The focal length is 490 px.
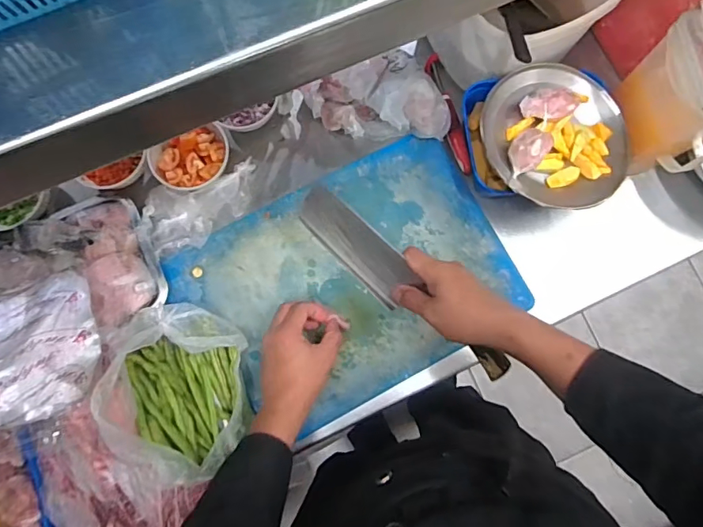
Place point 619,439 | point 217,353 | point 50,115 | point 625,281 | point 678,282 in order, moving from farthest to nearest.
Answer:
point 678,282 → point 625,281 → point 217,353 → point 619,439 → point 50,115

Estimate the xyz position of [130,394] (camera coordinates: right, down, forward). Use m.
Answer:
(-0.251, 0.148, 0.565)

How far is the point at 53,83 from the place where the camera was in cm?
24.7

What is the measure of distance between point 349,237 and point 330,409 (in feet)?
0.802

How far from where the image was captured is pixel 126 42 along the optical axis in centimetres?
25.2

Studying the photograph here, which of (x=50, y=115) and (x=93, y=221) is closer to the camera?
(x=50, y=115)

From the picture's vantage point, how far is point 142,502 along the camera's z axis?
0.582 meters

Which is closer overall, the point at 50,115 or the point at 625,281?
the point at 50,115

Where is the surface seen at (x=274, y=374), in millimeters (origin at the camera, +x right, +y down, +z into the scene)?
(-89, 127, 570)

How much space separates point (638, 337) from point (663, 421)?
129.2 cm

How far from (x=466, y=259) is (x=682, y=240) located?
325 mm

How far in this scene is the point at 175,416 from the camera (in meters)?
0.602

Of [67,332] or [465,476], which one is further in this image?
[67,332]

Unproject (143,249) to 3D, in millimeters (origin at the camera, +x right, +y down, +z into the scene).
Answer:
(-283, -19, 667)

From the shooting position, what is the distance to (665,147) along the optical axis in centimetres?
64.7

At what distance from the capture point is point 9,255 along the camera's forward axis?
2.094ft

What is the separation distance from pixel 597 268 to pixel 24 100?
0.698 m

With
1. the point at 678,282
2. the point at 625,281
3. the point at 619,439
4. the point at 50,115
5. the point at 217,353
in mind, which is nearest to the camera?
the point at 50,115

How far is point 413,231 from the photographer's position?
68.7 centimetres

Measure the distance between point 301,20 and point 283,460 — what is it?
1.385 ft

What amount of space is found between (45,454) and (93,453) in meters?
0.060

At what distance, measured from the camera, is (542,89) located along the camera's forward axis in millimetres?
634

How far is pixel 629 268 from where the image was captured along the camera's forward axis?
70.4 centimetres
